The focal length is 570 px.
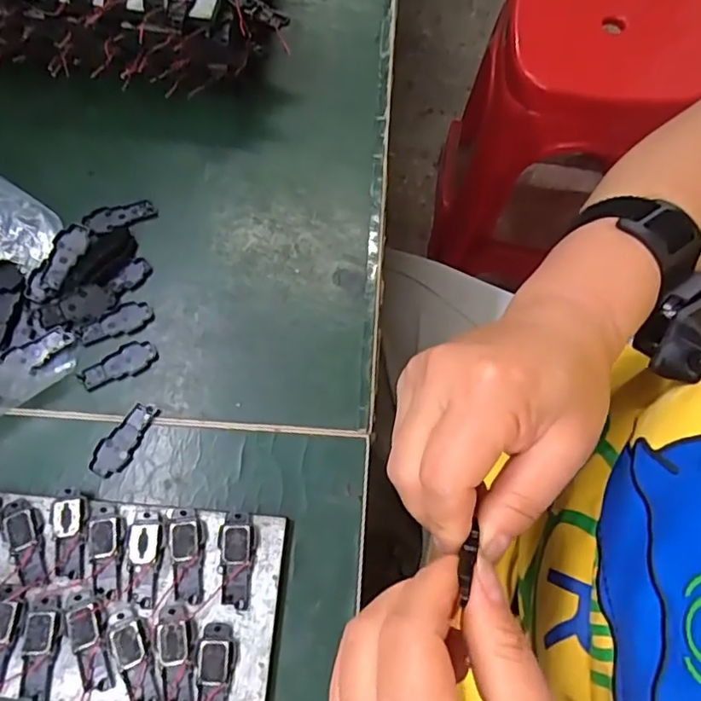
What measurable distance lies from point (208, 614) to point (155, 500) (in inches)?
2.23

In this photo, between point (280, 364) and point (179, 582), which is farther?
point (280, 364)

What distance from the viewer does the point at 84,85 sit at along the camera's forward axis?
1.167 ft

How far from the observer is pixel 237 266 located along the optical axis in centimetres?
31.0

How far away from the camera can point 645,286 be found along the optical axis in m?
0.257

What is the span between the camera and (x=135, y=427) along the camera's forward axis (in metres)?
0.277

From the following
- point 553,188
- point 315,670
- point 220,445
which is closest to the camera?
point 315,670

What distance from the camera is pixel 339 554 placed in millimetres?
253

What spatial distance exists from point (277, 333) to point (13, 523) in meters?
0.146

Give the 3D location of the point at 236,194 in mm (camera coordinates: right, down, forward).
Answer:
(-65, -89, 328)

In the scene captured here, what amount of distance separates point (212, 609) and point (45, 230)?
0.215 m

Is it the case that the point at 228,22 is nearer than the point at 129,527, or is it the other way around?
the point at 129,527

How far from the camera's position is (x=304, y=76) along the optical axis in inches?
13.91

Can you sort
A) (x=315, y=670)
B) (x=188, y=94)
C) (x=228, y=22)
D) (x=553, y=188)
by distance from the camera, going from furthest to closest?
1. (x=553, y=188)
2. (x=188, y=94)
3. (x=228, y=22)
4. (x=315, y=670)

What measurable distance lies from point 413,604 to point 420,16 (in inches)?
58.76

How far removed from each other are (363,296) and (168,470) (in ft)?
0.423

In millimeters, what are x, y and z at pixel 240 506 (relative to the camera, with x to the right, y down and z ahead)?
(-51, 71, 263)

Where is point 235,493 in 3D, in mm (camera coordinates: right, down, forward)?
(-53, 66, 265)

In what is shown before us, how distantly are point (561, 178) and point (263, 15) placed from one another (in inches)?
40.83

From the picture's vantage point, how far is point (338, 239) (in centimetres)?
31.3

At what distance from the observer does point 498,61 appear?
0.815m

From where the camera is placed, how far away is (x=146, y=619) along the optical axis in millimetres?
238

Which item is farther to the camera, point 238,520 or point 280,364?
point 280,364
